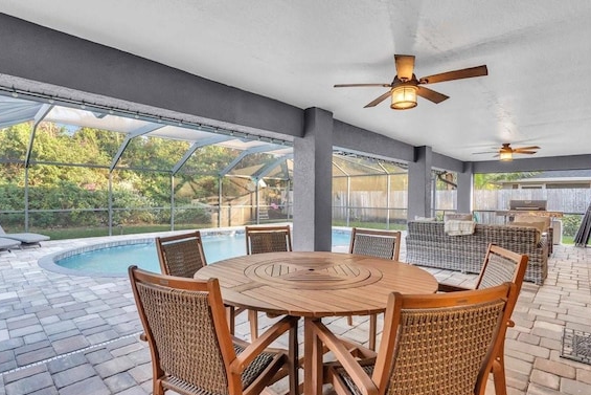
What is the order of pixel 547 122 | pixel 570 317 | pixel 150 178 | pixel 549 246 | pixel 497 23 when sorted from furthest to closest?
1. pixel 150 178
2. pixel 549 246
3. pixel 547 122
4. pixel 570 317
5. pixel 497 23

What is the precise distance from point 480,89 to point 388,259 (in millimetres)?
2556

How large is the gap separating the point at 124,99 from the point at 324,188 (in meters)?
2.77

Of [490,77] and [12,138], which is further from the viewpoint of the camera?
[12,138]

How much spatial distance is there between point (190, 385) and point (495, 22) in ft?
9.51

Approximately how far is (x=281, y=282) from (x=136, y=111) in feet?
9.30

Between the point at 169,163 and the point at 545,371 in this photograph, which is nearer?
the point at 545,371

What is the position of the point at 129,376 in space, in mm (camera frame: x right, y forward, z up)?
(-1067, 2050, -1146)

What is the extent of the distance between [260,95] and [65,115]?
391 centimetres

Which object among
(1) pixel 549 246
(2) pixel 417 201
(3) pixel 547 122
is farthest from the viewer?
(2) pixel 417 201

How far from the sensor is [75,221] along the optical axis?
899 cm

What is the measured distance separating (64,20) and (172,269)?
6.43ft

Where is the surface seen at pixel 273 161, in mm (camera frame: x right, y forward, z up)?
(-733, 10810, 1152)

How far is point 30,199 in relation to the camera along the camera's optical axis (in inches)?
350

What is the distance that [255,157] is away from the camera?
10.3 metres

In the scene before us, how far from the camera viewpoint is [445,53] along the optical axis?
2.89 metres

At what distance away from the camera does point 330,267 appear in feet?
7.14

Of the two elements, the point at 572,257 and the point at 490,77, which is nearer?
the point at 490,77

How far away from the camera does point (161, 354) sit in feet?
4.41

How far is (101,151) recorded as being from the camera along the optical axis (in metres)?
10.4

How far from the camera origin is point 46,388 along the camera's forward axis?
1.91 m

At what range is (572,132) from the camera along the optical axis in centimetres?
625

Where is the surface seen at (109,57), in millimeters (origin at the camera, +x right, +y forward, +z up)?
(-1610, 2837, 1207)
